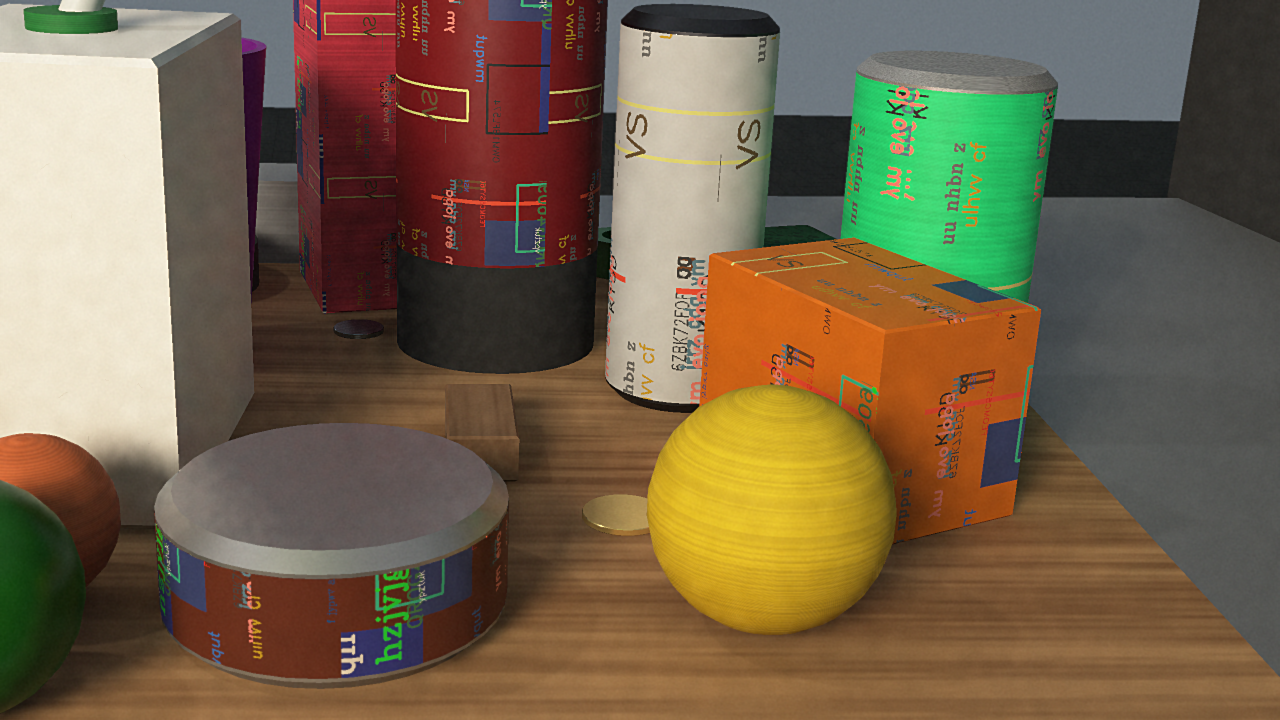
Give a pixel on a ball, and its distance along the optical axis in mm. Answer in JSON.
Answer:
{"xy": [771, 509], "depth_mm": 348}

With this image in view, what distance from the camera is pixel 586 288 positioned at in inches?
22.33

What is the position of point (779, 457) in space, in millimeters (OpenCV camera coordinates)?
(32, 23, 351)

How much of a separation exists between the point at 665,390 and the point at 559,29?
0.424 ft

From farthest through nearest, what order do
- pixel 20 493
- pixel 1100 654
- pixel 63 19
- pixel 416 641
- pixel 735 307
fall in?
pixel 735 307 → pixel 63 19 → pixel 1100 654 → pixel 416 641 → pixel 20 493

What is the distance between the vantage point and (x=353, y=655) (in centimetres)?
34.1

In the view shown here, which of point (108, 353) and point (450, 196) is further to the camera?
point (450, 196)

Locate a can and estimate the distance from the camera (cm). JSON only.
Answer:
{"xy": [332, 554], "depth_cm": 33.6}

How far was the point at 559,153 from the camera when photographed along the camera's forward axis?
21.10 inches

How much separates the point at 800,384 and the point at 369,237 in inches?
9.21

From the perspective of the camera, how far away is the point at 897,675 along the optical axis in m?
0.36

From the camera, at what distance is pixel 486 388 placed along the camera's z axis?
19.53 inches

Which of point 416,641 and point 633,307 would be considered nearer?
point 416,641

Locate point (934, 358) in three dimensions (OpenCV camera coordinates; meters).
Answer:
(0.081, 0.000, 0.419)

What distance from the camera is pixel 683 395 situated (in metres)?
0.52

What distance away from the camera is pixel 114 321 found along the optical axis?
0.40 metres

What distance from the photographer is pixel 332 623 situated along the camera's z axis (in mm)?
337

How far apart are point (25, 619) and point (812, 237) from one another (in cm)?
41.3
